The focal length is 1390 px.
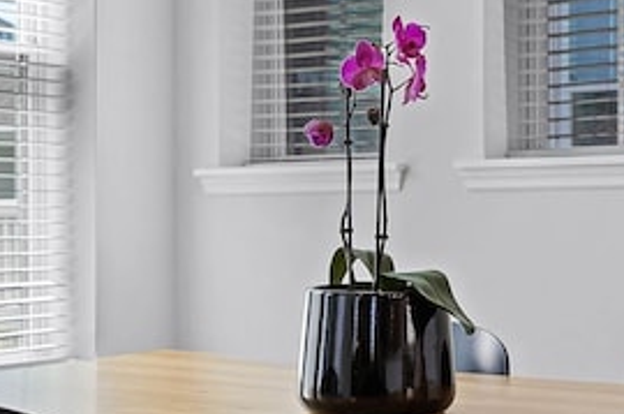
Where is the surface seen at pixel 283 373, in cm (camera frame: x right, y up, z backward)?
(-5, -29, -244)

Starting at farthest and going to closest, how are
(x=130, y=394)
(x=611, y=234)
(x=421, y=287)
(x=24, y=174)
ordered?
(x=24, y=174) > (x=611, y=234) > (x=130, y=394) > (x=421, y=287)

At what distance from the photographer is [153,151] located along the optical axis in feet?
13.5

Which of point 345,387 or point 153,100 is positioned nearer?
point 345,387

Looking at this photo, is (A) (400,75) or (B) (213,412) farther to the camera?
(A) (400,75)

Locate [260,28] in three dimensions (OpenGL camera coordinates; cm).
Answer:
(-15, 52, -412)

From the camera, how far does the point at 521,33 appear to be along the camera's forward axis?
3534mm

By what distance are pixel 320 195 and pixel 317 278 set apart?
0.76 feet

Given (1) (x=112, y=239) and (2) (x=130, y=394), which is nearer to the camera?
(2) (x=130, y=394)

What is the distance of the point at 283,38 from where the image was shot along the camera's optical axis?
13.4 ft

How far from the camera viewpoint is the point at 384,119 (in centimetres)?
192

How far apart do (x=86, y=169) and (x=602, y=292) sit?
4.93 feet

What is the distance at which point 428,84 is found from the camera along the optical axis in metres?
3.58

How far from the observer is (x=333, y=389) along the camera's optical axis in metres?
1.86

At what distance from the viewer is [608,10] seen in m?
3.39

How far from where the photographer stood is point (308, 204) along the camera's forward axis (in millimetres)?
3872

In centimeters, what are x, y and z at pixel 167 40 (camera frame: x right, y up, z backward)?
(-42, 49, -416)

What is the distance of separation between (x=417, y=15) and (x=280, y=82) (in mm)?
597

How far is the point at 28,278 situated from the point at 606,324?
1581 millimetres

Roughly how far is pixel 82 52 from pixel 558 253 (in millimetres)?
1462

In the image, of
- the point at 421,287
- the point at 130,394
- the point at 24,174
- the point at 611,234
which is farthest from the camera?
the point at 24,174

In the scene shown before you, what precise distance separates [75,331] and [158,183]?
50 centimetres

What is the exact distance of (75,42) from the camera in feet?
12.9
